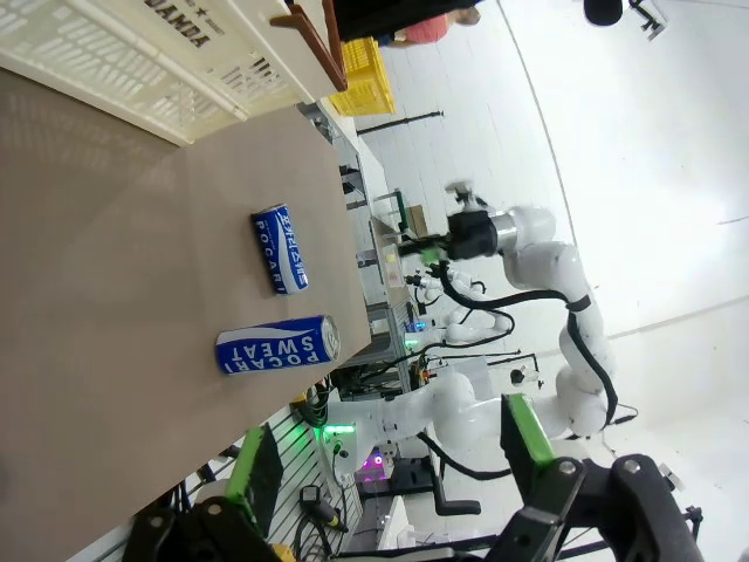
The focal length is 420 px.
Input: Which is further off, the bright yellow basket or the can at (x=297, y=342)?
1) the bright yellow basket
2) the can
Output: 1) the bright yellow basket
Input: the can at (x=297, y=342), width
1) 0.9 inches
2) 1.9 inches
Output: 2) 1.9 inches
